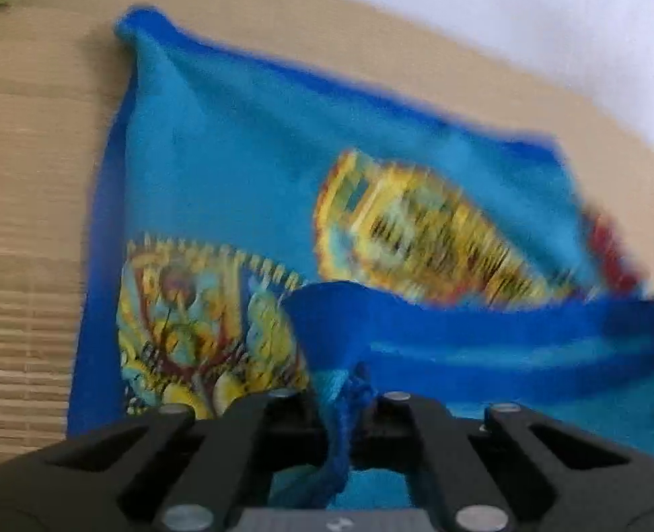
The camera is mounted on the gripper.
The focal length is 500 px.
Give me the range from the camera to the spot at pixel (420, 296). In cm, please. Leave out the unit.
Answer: 26.8
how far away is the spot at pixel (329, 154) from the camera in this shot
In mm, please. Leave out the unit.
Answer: 297
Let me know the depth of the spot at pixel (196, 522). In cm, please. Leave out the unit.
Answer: 5.8
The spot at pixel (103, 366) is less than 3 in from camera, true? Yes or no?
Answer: no
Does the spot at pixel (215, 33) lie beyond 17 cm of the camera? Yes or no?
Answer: yes
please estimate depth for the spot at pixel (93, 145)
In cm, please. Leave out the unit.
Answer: 24.9
